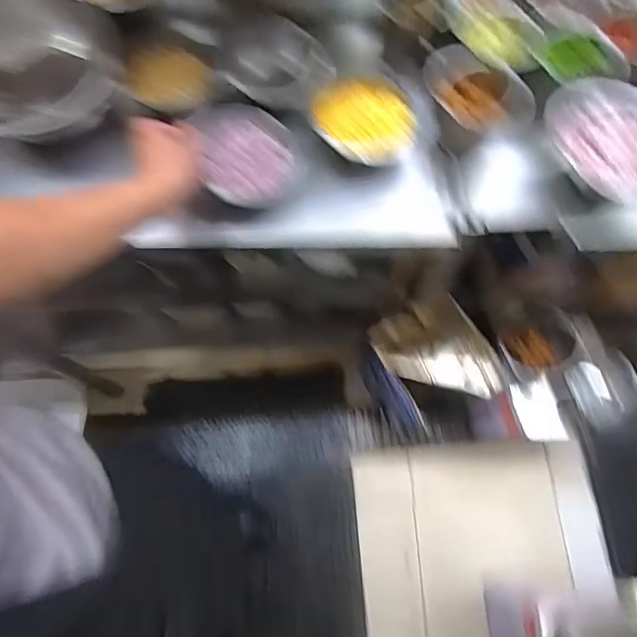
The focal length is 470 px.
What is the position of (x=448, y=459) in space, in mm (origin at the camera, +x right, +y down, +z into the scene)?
(390, 415, 1407)

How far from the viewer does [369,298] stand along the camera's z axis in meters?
1.059

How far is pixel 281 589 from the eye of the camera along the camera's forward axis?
1.357 metres

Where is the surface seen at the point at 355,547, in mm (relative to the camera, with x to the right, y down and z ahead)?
(110, 655, 1394)

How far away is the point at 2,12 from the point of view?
2.266ft

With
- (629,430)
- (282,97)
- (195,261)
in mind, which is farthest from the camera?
(629,430)

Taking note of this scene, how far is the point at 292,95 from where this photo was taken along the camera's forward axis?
0.686m

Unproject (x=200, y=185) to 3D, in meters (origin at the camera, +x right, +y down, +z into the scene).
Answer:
(-0.151, -0.174, 0.608)

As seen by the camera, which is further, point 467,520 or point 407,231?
point 467,520

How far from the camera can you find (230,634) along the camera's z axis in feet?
4.295

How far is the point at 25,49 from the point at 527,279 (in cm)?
94.0

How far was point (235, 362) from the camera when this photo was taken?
1456mm

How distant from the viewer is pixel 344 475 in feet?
4.735

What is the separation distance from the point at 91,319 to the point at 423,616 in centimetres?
120.5

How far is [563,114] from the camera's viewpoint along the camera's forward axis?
0.657 meters

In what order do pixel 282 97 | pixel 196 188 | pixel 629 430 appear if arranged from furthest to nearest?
pixel 629 430, pixel 282 97, pixel 196 188

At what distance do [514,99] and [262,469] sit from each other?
3.937 feet

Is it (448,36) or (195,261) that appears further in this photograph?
(195,261)

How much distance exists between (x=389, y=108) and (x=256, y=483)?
3.803 ft

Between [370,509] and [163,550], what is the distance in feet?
2.187

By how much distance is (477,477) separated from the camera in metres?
1.376

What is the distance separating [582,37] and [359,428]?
1.123 meters

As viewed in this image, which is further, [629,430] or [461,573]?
[629,430]
